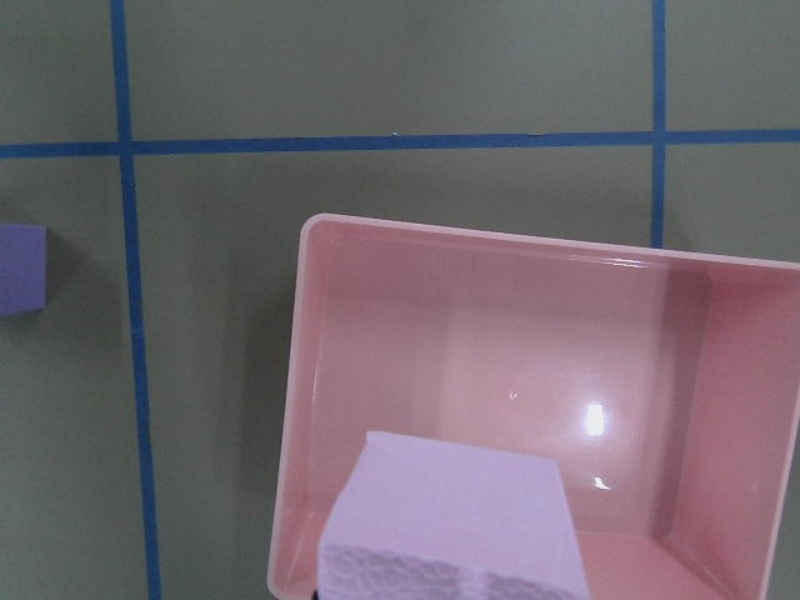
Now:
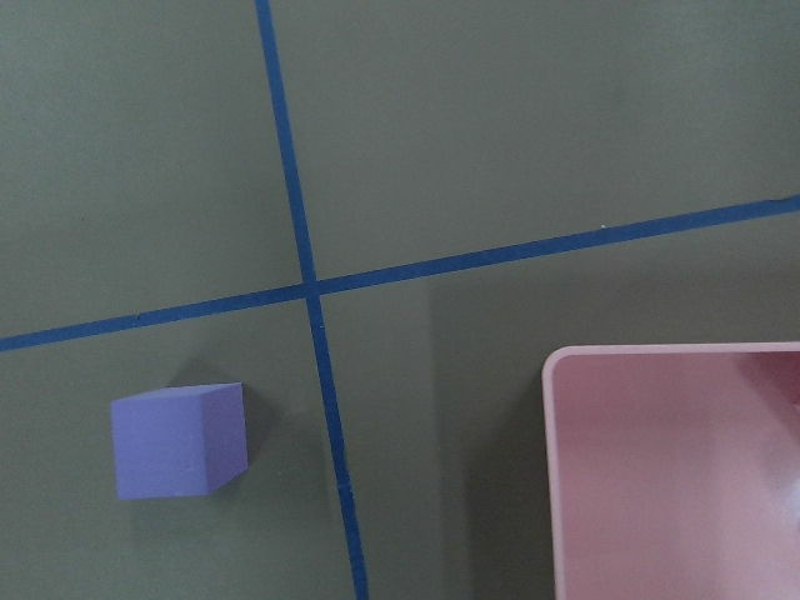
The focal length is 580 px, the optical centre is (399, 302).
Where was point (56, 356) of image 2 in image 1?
out of view
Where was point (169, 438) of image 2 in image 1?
out of view
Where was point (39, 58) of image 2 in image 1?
out of view
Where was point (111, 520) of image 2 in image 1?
out of view
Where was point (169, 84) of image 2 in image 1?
out of view
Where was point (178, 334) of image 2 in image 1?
out of view
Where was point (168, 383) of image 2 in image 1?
out of view
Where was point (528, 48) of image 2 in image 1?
out of view
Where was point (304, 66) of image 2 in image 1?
out of view
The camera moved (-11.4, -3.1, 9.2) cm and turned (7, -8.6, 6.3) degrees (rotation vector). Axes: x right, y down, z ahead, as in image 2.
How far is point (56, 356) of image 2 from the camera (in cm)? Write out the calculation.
In image 1: out of view, so can't triangulate
Depth ~ 39.4 cm
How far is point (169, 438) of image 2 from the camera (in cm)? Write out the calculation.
In image 1: out of view, so can't triangulate
Depth ~ 31.9 cm
